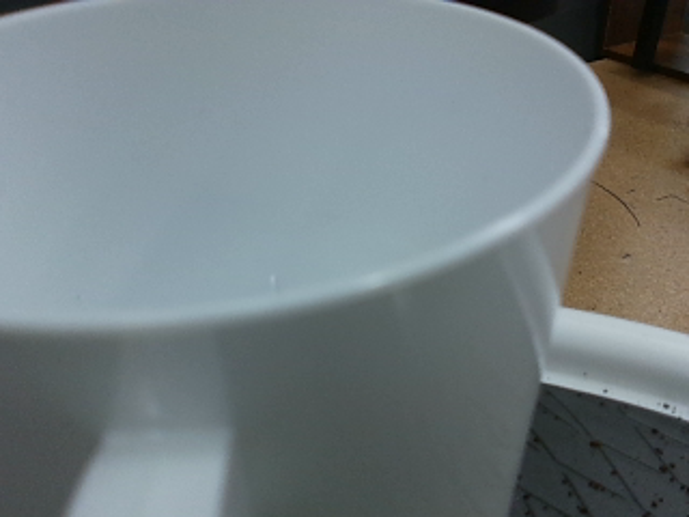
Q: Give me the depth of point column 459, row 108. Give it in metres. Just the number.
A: 0.089
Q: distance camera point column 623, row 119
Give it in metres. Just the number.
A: 0.757
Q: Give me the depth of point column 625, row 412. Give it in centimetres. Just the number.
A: 13.7
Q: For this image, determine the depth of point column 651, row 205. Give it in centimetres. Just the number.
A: 58.3
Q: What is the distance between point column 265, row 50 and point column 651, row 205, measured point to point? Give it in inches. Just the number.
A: 21.9
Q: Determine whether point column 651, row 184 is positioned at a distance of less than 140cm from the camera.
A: yes
